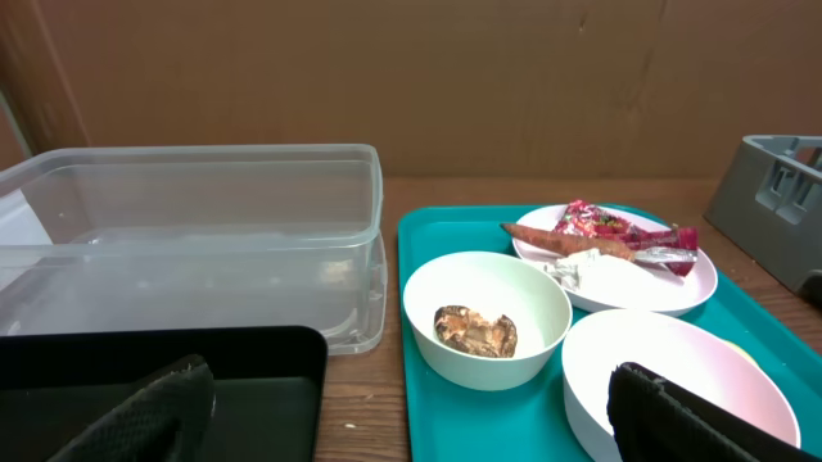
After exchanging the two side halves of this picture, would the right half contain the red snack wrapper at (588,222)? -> no
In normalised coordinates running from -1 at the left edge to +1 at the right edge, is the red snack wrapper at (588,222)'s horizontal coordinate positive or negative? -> positive
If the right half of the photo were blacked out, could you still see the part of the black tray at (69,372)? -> yes
